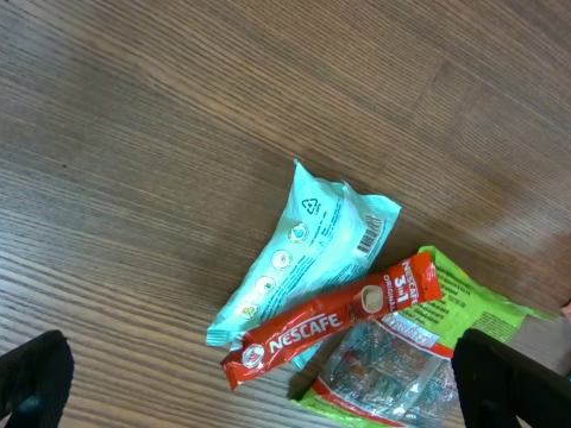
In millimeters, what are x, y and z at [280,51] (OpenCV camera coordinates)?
(-3, -94, 223)

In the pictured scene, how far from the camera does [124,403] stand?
26.2 centimetres

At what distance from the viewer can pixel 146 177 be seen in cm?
22.2

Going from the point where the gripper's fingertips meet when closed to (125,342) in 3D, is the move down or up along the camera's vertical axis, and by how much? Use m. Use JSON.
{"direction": "down", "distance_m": 0.051}

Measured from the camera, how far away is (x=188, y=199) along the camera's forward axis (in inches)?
9.15

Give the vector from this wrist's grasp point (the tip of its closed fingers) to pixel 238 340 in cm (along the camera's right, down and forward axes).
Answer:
(-2.3, 4.4, 14.1)

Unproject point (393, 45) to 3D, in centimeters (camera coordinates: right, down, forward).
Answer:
(6.6, -10.4, 24.1)

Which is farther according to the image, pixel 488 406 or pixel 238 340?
pixel 238 340

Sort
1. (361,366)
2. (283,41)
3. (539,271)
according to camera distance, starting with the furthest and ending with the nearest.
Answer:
(539,271)
(361,366)
(283,41)

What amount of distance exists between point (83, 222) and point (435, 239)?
0.796ft

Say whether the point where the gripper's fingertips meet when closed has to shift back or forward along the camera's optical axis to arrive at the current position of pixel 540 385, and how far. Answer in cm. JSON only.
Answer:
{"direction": "back", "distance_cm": 2.6}

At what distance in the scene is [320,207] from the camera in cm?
22.4

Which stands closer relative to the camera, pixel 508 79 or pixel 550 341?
pixel 508 79

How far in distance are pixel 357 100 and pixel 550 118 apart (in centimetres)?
15.6

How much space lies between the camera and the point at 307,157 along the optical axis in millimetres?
247

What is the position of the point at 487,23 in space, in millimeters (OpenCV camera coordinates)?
(130, -123, 255)

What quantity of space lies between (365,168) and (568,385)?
0.662 feet

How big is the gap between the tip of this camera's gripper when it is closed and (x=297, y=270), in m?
0.138

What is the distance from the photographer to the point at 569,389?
6.7 cm

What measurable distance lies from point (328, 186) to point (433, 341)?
149 millimetres

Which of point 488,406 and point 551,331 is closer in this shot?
point 488,406

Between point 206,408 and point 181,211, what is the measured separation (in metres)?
0.154

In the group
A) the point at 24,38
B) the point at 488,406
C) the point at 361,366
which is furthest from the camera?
the point at 361,366

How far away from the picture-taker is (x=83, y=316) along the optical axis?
23.5 centimetres

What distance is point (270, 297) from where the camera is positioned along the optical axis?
0.771 ft

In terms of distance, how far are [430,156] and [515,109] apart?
73 millimetres

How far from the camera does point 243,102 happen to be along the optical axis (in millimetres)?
225
